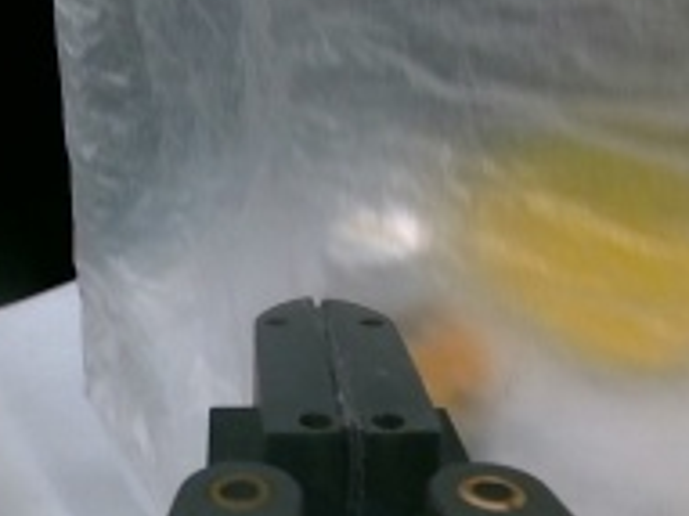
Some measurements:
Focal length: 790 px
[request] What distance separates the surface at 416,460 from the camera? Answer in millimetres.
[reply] In camera coordinates, the surface at 416,460 has a depth of 81mm.
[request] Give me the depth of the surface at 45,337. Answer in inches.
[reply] The z-distance from the camera to the surface at 45,337 is 20in.
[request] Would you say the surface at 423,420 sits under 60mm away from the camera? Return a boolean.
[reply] false
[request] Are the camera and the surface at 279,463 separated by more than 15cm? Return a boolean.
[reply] false
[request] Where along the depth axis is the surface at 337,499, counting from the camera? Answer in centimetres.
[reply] The surface at 337,499 has a depth from the camera of 8cm.
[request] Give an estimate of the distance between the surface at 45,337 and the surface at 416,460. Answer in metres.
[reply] The surface at 45,337 and the surface at 416,460 sit about 0.47m from each other.
